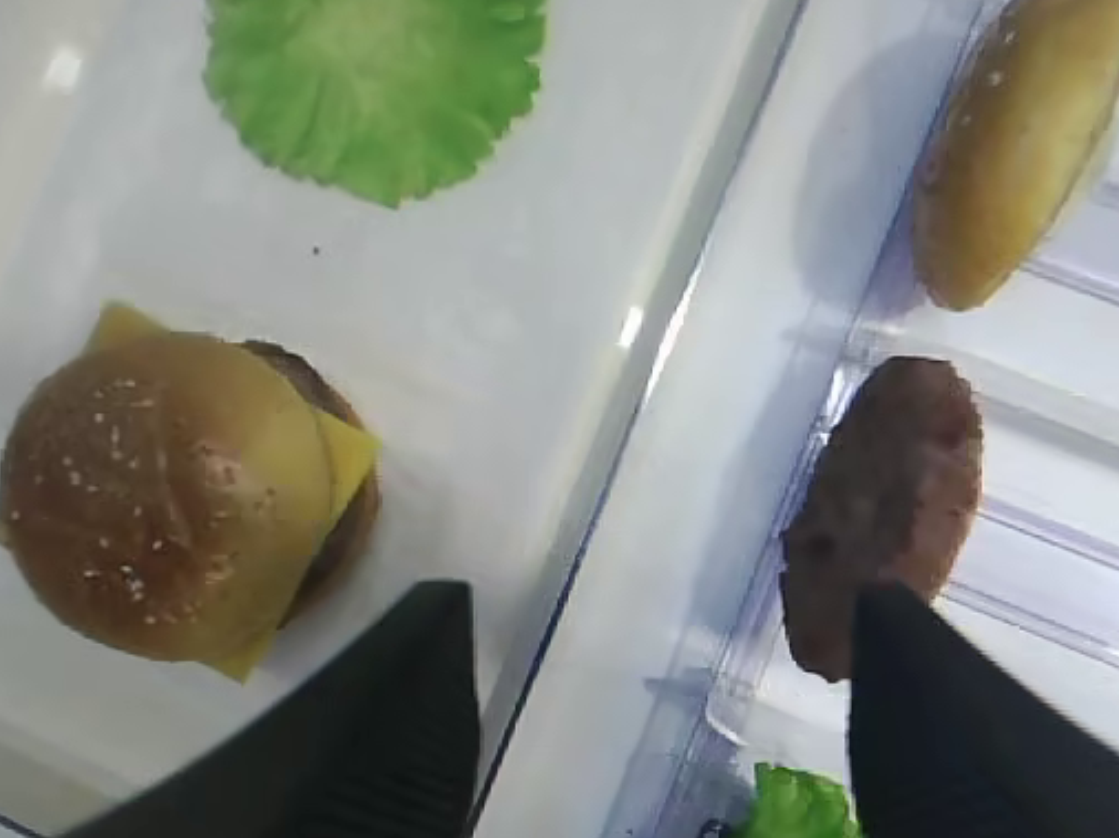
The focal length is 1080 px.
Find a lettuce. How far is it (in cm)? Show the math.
Location: (372, 40)
Edges: (206, 63), (536, 63)
Span in pixels = 536 - 206 = 330 px
Actual span ≈ 11.3 cm
Depth = focal length * actual span / span in pixels = 1080 * 11.3 / 330 = 37.0 cm
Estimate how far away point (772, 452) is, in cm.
35.0
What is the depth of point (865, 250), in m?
0.351
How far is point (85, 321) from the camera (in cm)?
36.9
